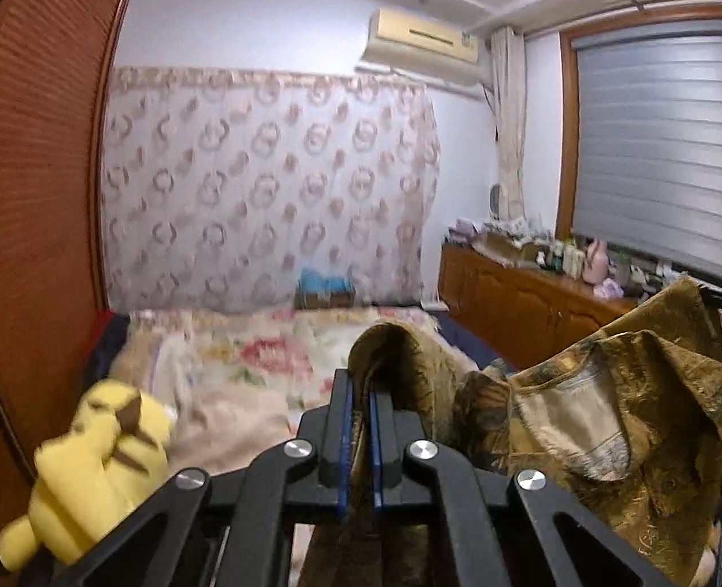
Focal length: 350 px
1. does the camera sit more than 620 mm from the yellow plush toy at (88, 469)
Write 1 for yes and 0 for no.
0
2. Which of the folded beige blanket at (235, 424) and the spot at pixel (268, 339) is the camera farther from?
the spot at pixel (268, 339)
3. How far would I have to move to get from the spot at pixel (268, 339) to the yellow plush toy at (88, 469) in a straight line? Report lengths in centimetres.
100.3 cm
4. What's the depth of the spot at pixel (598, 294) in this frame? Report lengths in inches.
54.5 in
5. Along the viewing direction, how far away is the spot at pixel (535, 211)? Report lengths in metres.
2.116 m
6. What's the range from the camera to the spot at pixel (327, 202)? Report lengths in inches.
85.6 in
